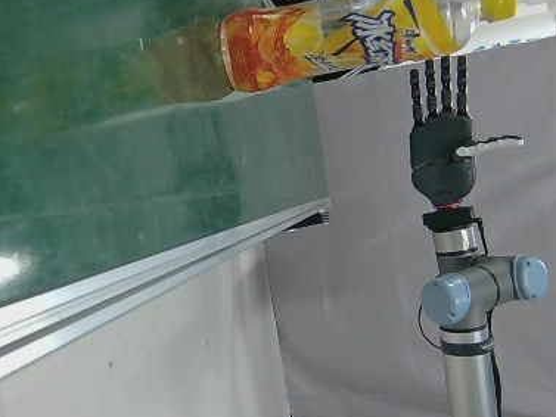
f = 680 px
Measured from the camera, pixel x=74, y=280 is 0.219 meters away.
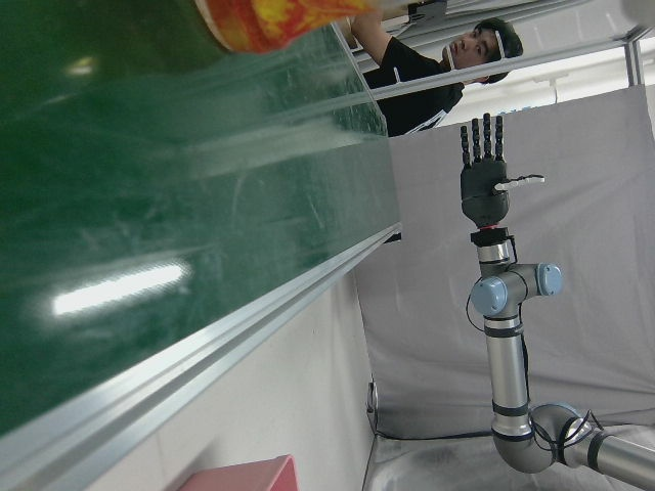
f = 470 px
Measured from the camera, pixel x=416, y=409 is 1.564 meters away.
